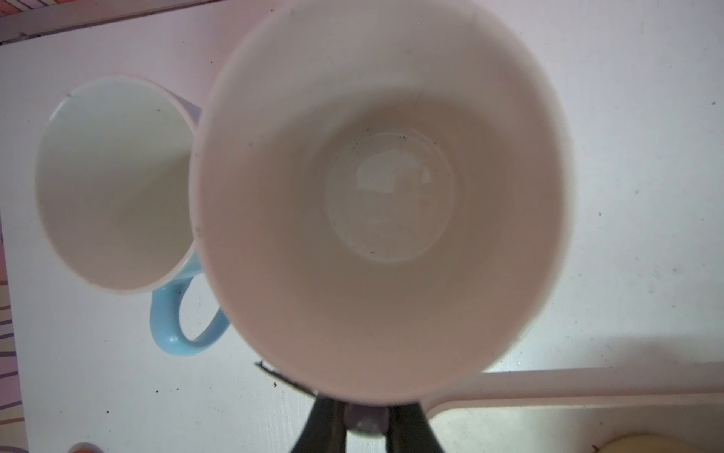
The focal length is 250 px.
> Tell me which of the blue mug seen at (117, 176) and point (178, 406) sits nearer to the lens.
A) point (178, 406) B) the blue mug seen at (117, 176)
B
> Tell me which of point (243, 393) and the upright lavender mug seen at (376, 196) sits nearer to the lens.
A) point (243, 393) B) the upright lavender mug seen at (376, 196)
B
> Tell me which of point (162, 438) and point (425, 434) sits nearer to the lens.
A) point (425, 434) B) point (162, 438)
A
